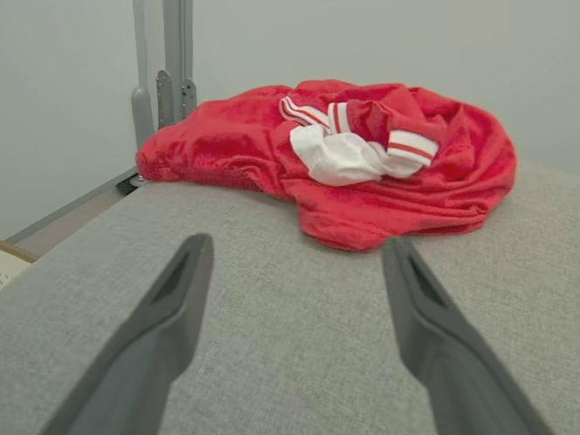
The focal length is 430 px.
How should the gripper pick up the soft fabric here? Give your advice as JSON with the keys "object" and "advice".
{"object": "crumpled fabric", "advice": "Pinch a raised fold gently but firmly, then lift slowly so that it doesn't snag or drag other pieces along."}

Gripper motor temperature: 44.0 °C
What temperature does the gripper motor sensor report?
44.0 °C

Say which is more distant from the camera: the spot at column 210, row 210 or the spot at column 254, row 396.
the spot at column 210, row 210

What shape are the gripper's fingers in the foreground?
Long, tapered and rounded at the tips

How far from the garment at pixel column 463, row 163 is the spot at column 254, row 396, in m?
0.229 m

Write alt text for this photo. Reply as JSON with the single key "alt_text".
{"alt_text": "A crumpled red cloth with a white piece of fabric with red-striped bands on top, lying on a grey surface in front of two gripper fingers"}

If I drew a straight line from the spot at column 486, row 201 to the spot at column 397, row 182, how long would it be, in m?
0.074 m

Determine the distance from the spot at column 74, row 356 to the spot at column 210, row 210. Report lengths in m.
0.147 m

